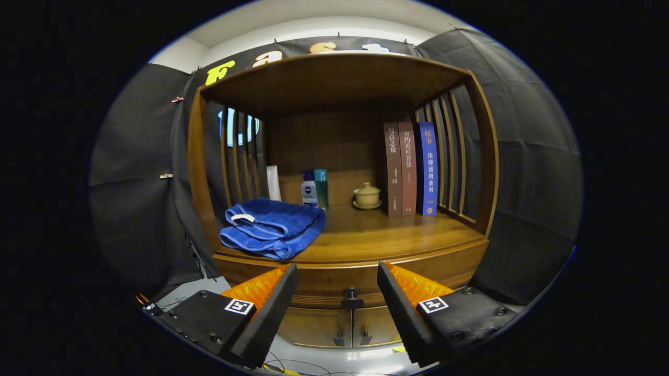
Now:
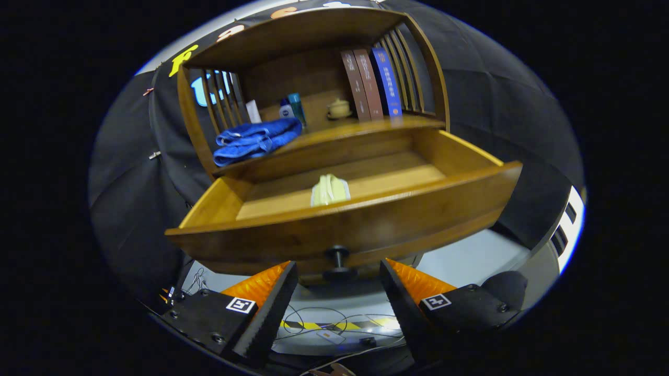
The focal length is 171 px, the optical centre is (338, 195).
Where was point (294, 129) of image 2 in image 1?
[316, 224]
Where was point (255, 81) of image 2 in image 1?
[281, 138]
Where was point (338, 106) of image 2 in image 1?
[368, 195]
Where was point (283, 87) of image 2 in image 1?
[311, 155]
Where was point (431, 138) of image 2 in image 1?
hidden
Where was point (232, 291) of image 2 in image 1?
on the gripper
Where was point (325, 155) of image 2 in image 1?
hidden
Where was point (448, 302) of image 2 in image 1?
on the gripper
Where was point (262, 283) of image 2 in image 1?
on the gripper
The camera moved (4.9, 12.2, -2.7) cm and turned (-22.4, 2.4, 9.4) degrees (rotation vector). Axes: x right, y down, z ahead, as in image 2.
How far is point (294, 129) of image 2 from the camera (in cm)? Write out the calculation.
Same point in image 1: (316, 224)
Lens distortion: too large to triangulate
Estimated depth ≈ 38.9 cm
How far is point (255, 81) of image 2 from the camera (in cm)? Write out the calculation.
Same point in image 1: (281, 138)
Lens distortion: too large to triangulate
Estimated depth ≈ 44.9 cm
